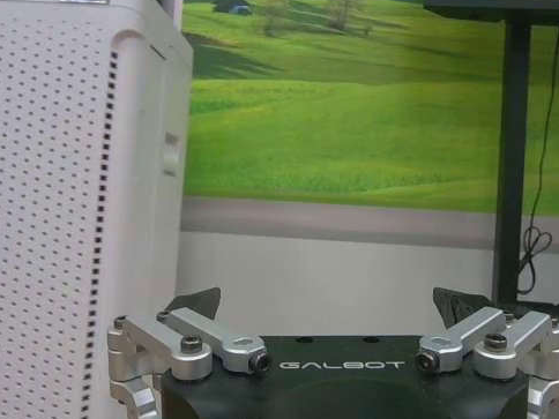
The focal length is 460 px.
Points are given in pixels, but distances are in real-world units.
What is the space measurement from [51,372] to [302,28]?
0.86 m

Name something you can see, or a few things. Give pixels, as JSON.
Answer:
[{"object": "cable", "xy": [534, 244]}]

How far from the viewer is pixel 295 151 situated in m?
1.07

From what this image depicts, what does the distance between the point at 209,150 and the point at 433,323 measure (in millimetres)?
661

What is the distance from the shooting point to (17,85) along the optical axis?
0.62m

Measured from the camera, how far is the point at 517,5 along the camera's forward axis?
78.5 cm

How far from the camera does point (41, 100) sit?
0.62 m

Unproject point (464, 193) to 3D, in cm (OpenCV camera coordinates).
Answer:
(42.8, -3.8, 103.0)

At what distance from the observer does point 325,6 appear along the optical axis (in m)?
1.06

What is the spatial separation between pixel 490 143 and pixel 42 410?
986mm

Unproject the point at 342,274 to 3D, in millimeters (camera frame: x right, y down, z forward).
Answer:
(147, 150, 1062)

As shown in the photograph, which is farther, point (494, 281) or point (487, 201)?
point (487, 201)

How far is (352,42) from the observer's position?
105.4 centimetres

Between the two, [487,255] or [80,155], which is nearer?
[80,155]

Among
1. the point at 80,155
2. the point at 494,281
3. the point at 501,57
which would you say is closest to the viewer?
the point at 80,155

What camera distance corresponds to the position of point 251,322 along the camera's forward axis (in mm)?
1083

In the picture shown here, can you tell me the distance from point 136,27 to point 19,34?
0.16 meters

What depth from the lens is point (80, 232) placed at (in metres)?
0.62
